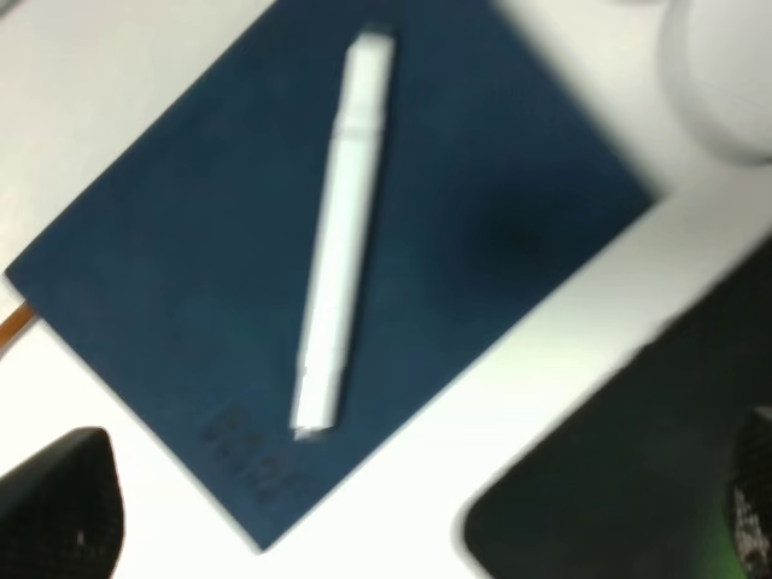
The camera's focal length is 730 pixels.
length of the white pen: 172 millimetres
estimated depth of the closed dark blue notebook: 308 millimetres
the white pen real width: 20 millimetres
